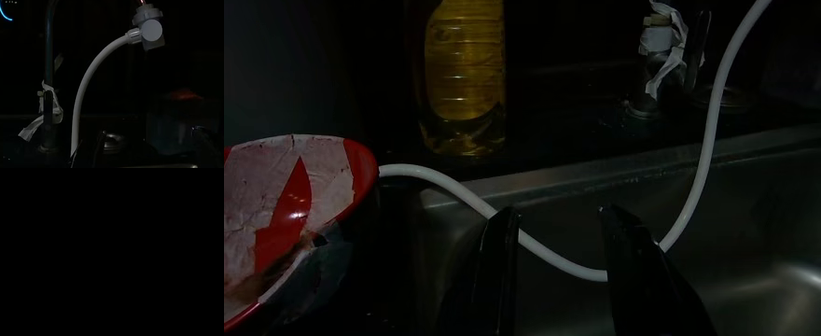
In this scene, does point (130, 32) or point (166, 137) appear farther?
point (166, 137)

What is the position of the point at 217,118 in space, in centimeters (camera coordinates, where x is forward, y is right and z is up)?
(51.4, 21.4, -7.1)

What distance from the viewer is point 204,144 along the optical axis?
0.091 m

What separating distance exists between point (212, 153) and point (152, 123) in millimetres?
447

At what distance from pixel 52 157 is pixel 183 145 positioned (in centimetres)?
25.0

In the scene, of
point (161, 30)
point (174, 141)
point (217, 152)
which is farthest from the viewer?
point (174, 141)

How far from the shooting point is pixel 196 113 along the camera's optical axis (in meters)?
0.497

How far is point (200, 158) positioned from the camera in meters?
0.095

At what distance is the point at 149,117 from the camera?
0.534 meters

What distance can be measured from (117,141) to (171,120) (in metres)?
0.114

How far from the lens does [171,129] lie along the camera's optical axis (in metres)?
0.495

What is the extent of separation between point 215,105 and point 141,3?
254mm

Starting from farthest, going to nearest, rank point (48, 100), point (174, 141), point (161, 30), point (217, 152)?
point (174, 141), point (48, 100), point (161, 30), point (217, 152)

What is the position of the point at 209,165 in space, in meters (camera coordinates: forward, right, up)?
(0.083, 0.032, -0.027)

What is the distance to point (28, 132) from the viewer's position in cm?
43.0

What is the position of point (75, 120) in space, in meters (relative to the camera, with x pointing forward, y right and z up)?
(0.428, -0.059, -0.059)

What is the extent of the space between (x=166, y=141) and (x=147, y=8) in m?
0.258

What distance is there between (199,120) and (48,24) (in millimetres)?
329

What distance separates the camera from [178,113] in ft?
1.595

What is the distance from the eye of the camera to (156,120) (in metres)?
0.511

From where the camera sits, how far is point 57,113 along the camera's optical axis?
0.434 m

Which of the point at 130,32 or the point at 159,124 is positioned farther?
the point at 159,124

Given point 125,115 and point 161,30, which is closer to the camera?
point 161,30
